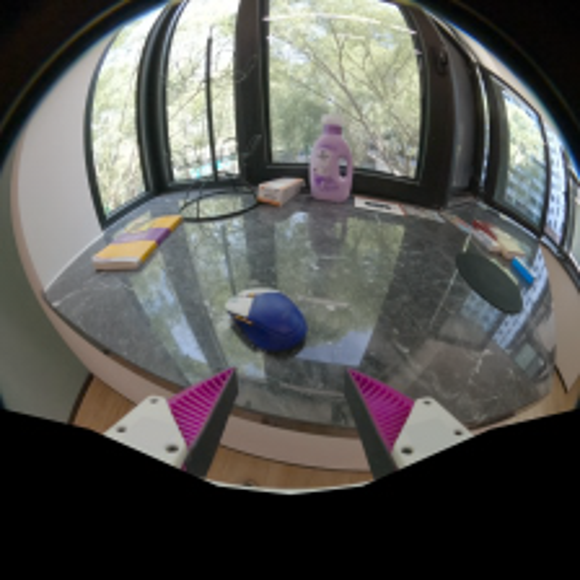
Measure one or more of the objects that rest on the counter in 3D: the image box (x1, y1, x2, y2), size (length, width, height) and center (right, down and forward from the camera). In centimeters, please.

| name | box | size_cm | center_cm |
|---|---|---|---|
| blue computer mouse | [225, 287, 308, 352] | [9.7, 5.5, 4.1] | [-2.9, 3.5, 25.8] |

